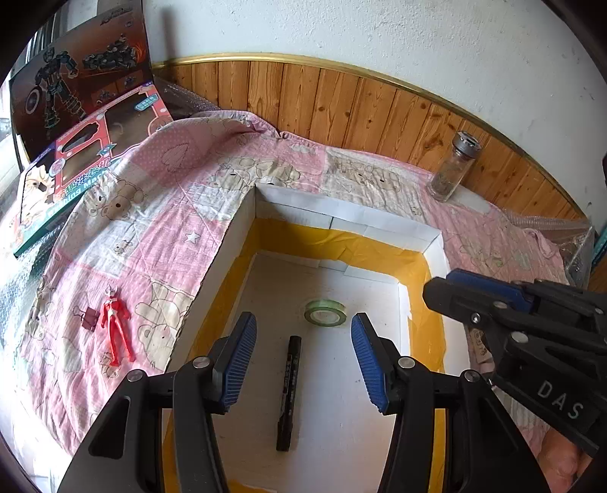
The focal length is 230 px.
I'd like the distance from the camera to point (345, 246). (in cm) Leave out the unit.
28.5
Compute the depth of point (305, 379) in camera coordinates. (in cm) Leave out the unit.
23.5
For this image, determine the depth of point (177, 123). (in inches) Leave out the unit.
14.3
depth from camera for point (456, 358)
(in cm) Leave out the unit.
15.9
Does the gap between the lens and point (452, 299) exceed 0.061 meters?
yes
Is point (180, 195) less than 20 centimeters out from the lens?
no
